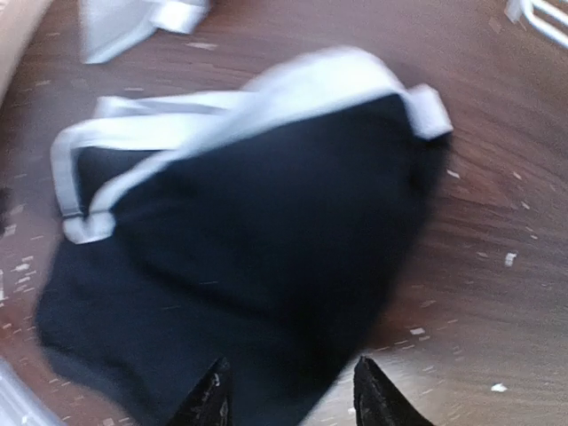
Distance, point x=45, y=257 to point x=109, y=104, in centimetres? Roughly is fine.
13

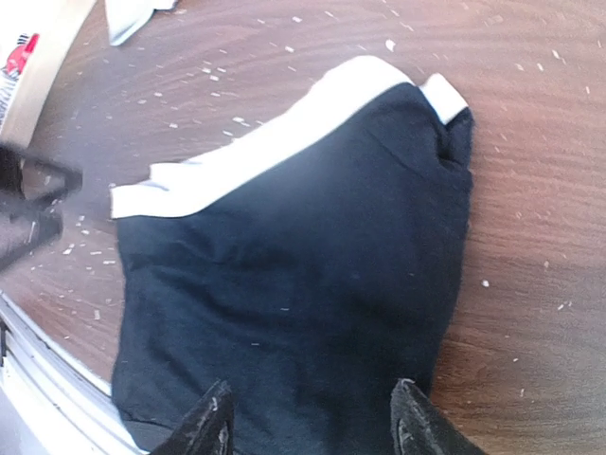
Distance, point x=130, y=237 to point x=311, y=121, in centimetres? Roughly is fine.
13

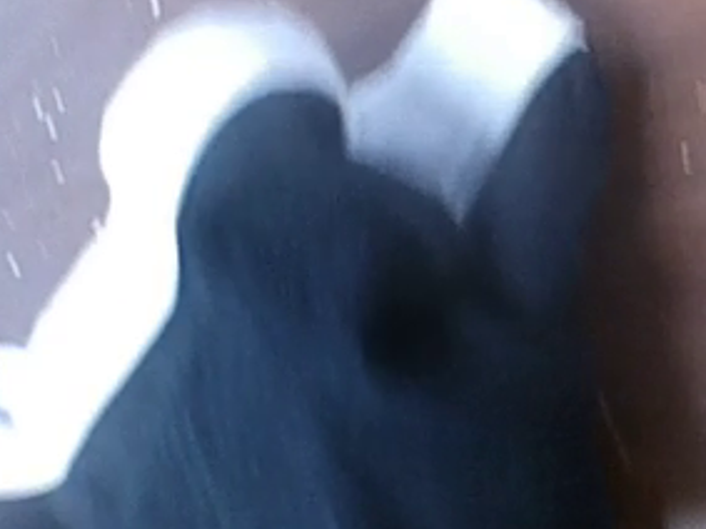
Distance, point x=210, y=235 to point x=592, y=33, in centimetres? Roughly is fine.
6

